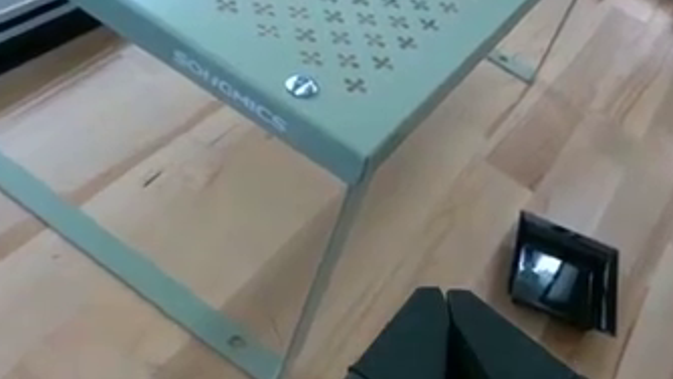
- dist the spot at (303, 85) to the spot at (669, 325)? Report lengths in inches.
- Straight line: 11.0 inches.
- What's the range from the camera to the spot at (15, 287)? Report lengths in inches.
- 11.4 inches from the camera.
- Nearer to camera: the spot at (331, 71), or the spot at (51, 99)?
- It's the spot at (331, 71).
